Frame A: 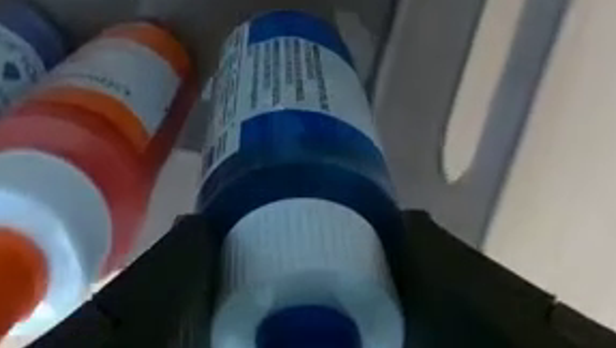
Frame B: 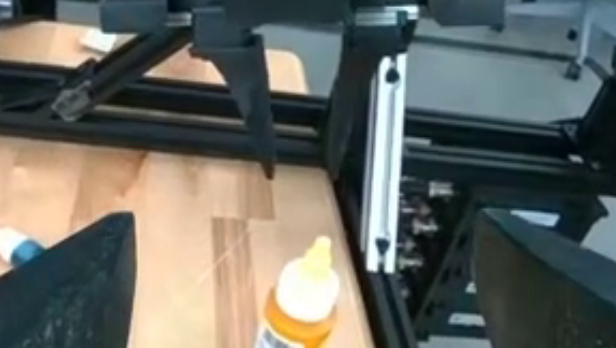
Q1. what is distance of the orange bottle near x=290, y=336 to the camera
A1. ~33.7 cm

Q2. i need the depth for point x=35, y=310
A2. ~7.0 cm

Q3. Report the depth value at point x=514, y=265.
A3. ~9.4 cm

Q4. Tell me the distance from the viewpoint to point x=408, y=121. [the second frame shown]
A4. ~62.4 cm

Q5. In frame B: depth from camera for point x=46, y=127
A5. ~51.1 cm

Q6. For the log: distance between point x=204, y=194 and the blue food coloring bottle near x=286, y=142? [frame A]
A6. ~1.5 cm

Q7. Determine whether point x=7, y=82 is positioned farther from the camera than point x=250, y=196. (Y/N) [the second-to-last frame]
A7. Y

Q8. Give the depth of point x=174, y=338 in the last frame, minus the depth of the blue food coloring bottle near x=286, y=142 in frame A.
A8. 30.0 cm

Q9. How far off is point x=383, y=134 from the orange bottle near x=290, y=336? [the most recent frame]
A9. ~22.0 cm

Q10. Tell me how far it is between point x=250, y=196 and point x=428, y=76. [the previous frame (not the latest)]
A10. ~10.7 cm

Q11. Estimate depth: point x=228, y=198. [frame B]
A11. ~51.8 cm

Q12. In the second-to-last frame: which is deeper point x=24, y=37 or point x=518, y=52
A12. point x=518, y=52

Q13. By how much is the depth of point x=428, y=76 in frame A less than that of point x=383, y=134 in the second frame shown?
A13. 32.3 cm

